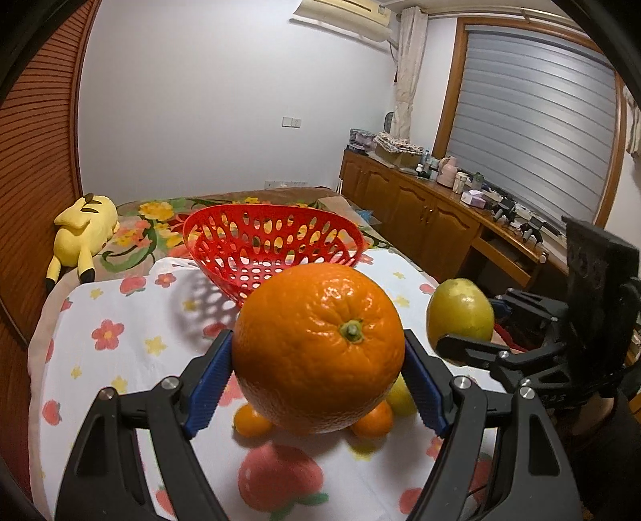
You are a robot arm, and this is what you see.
the point at (385, 140)-the point at (204, 370) closer to camera ... The point at (204, 370).
3D distance between the point at (204, 370) and the point at (401, 219) ... 1.83m.
camera depth of the point at (254, 103) ... 1.64m.
depth of the point at (357, 190) ... 2.16m.
the point at (401, 219) observed depth ... 1.74m.
farther of the point at (290, 445) and the point at (405, 246) ... The point at (405, 246).
3D distance between the point at (405, 246) and the point at (385, 140) ... 0.85m.
